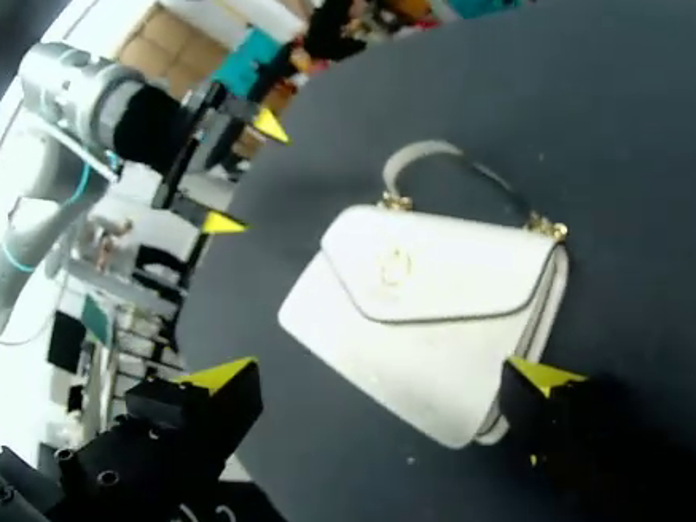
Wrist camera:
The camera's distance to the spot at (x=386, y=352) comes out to 208 millimetres.
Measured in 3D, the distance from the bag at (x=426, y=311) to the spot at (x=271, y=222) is 378 millimetres.
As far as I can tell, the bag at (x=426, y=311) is 196 millimetres from the camera.
